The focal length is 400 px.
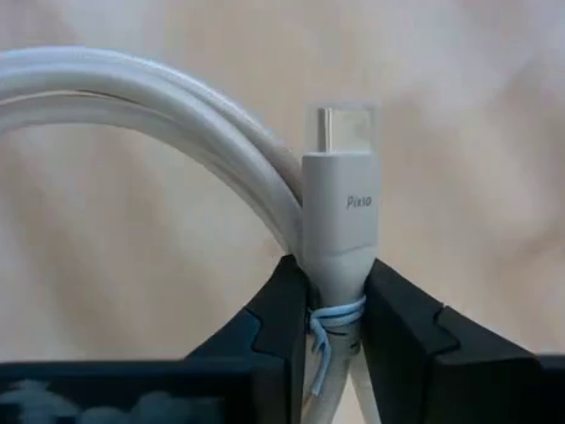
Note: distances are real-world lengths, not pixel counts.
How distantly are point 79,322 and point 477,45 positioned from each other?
0.228m

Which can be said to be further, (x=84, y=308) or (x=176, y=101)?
(x=84, y=308)

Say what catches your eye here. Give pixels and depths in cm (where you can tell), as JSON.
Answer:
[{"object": "white coiled USB cable", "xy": [93, 109]}, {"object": "plug", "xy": [339, 200], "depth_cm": 8.4}]

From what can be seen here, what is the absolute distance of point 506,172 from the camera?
0.593 feet

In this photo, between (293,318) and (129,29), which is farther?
(129,29)

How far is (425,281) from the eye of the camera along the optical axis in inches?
7.18

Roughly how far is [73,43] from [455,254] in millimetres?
207

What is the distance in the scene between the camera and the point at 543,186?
7.06 inches

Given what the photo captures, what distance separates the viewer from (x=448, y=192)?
18.2cm

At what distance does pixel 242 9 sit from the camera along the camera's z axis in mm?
191

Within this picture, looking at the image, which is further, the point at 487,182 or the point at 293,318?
the point at 487,182

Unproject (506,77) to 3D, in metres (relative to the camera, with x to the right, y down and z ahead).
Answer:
(0.104, -0.063, 0.182)

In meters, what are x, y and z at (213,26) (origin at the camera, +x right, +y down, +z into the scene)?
(-0.033, -0.088, 0.192)

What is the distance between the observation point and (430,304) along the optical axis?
0.077 metres

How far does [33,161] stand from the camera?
0.647 feet

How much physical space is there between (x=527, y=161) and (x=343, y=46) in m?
0.101

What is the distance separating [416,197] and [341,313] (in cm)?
11.2

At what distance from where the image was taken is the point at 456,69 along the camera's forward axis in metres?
0.183
